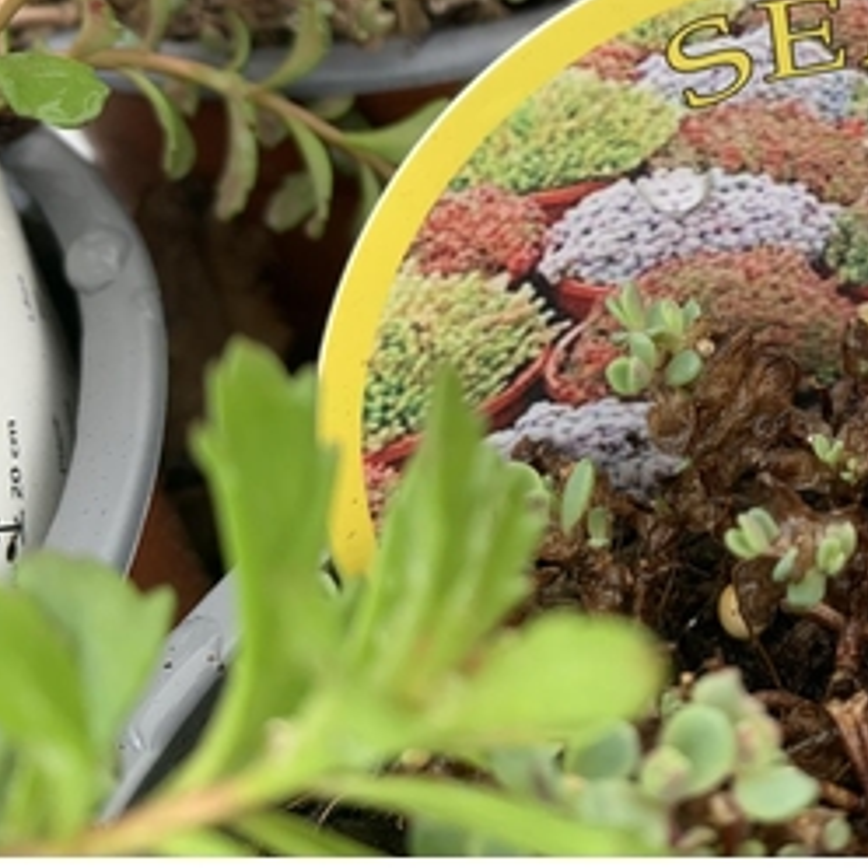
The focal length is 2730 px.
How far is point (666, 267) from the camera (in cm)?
21.5
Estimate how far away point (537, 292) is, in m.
0.212
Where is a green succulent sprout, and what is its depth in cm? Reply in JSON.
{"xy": [680, 775], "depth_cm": 16.4}
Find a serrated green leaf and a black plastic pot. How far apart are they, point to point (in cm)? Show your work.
Serrated green leaf: at (267, 547), depth: about 14.5 cm
Black plastic pot: at (516, 26), depth: about 26.5 cm
Gap across the image: about 3.5 cm
Depth gap = 26.5 - 14.5 = 12.0 cm
Distance = sqrt(gap across the image^2 + depth gap^2) = sqrt(3.5^2 + 12.0^2) = 12.5 cm
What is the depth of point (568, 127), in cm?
20.6
